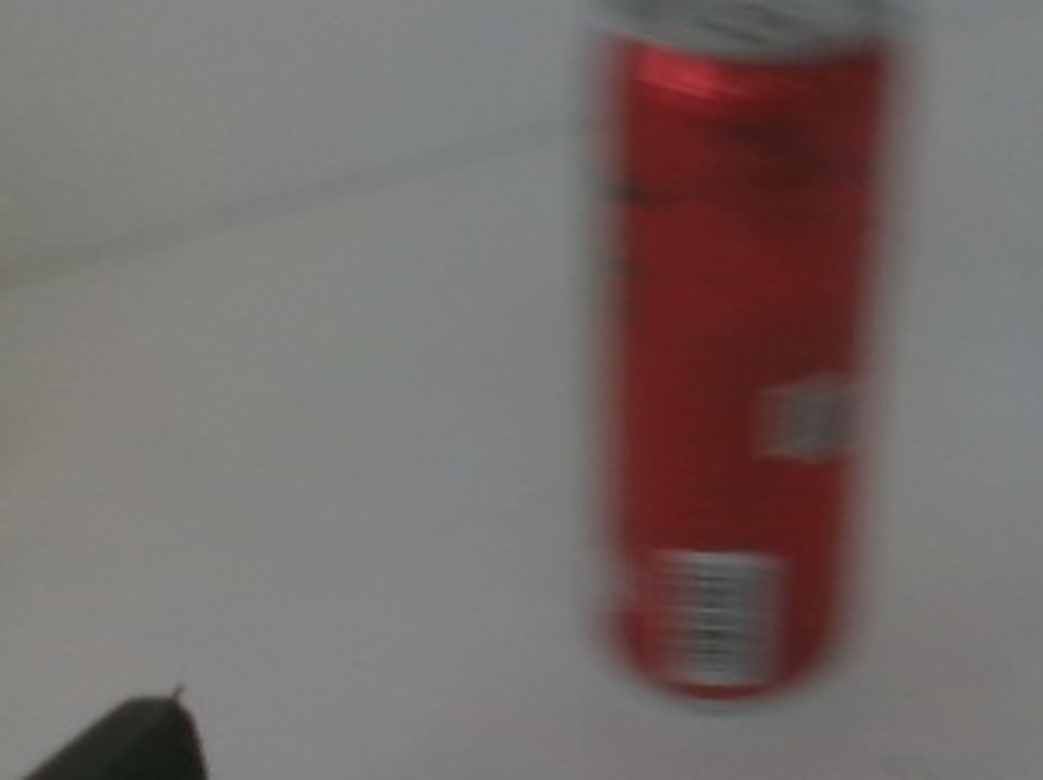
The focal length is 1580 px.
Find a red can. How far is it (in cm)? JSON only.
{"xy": [754, 47], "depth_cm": 26.6}
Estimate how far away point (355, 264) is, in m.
0.527
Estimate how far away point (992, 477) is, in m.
0.405
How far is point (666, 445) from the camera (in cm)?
30.8
